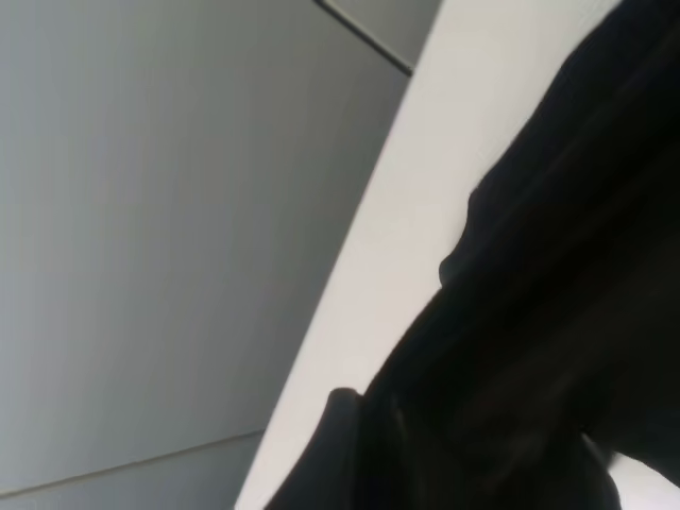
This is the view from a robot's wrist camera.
Looking at the spot at [131, 432] and the spot at [219, 33], the one further back is the spot at [131, 432].
The depth of the spot at [176, 274] is 0.50 metres.
The depth of the spot at [312, 126] is 0.51 metres.
From the viewpoint of this photo, the spot at [122, 404] is 0.52 metres away.
The distance between the lens and the spot at [22, 243] is 0.42 metres.
